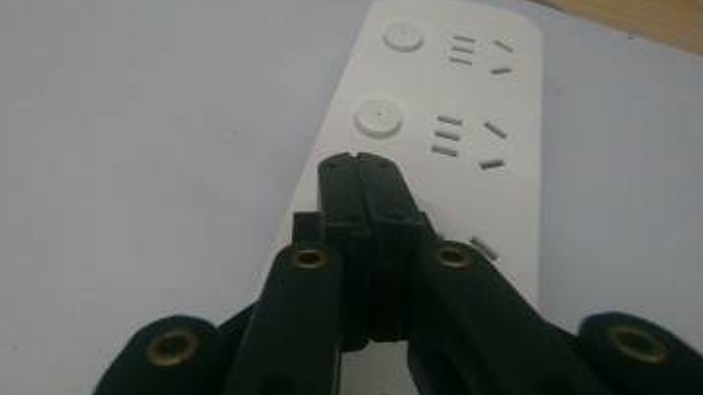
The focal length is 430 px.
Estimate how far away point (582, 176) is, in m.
0.161
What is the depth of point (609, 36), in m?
0.206
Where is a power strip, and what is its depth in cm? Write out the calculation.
Location: (435, 106)
Opposite edges: (323, 124), (539, 159)
Size in pixels = √((539 − 323)² + (159 − 124)²) = 219 px
Actual size ≈ 6.7 cm
Depth = focal length × actual size / size in pixels = 430 × 6.7 / 219 = 13.2 cm
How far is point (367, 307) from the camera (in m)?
0.077
